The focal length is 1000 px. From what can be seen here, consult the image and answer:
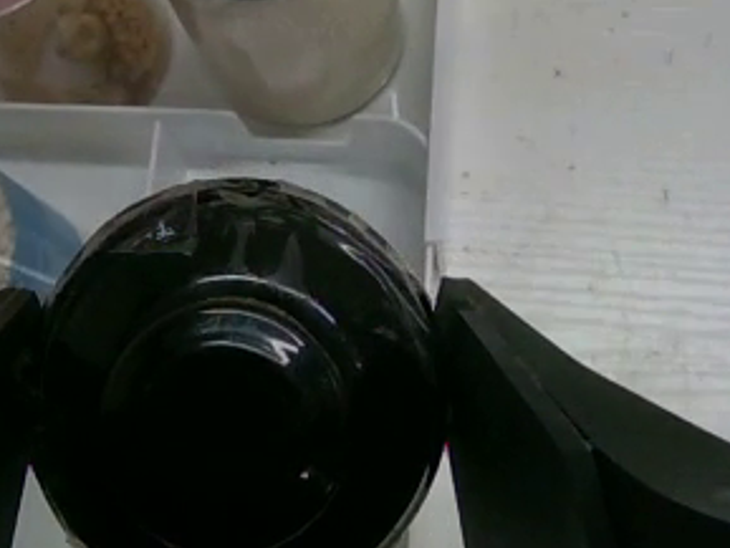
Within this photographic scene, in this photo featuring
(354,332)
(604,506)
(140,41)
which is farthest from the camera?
(140,41)

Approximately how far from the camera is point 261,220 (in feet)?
0.397

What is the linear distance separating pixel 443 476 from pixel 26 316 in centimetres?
17.2

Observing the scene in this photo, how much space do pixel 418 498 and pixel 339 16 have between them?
154mm

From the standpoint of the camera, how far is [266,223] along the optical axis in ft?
0.397

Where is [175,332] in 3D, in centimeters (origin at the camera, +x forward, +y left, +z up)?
(11.5, 2.2, -0.7)

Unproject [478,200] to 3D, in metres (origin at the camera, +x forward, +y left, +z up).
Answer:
(0.306, -0.034, 0.023)

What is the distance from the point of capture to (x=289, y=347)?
4.53 inches

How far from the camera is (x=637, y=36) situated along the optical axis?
1.027 feet

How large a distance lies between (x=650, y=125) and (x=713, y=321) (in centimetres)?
6.1

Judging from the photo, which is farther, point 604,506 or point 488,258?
point 488,258

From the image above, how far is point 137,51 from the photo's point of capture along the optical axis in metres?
0.301

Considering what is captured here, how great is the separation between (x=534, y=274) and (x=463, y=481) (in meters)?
0.170

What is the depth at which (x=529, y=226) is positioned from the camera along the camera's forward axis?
11.93 inches

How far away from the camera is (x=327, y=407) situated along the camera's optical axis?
0.384 feet

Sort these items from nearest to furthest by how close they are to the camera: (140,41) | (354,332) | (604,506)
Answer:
(604,506), (354,332), (140,41)

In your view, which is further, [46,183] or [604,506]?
[46,183]

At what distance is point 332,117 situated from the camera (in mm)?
304

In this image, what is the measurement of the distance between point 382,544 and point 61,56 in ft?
0.644

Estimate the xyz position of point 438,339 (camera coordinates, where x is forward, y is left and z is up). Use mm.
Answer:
(131, -9, -8)

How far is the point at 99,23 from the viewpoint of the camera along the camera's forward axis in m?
0.276

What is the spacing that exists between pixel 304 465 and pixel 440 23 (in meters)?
0.181

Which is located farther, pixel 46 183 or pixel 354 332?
pixel 46 183
